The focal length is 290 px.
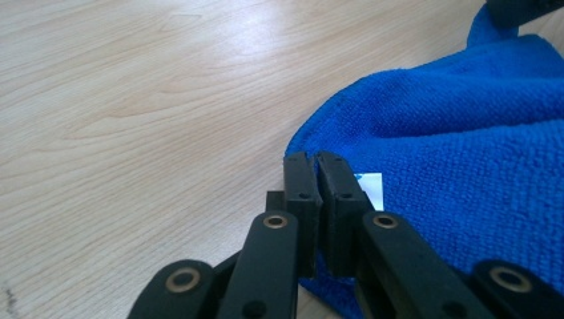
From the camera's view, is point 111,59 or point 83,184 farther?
point 111,59

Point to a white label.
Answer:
[370, 185]

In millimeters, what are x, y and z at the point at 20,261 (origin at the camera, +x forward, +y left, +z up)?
(114, 104, -40)

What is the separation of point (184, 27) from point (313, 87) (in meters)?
0.100

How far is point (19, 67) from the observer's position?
0.553 ft

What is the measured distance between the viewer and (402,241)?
2.49 inches

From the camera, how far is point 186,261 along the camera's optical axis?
0.205 feet

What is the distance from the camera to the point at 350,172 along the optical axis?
9.2 centimetres

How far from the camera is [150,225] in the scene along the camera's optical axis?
0.408 feet

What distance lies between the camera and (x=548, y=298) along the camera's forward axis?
0.168 ft

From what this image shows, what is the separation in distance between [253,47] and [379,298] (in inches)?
6.56

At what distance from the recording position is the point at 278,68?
0.589 feet

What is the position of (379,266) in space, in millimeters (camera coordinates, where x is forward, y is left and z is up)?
(61, -21, -23)

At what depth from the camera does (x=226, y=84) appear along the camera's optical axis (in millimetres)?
170

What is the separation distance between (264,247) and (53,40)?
0.208 metres

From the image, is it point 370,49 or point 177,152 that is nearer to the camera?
point 177,152

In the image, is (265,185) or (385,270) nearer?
(385,270)
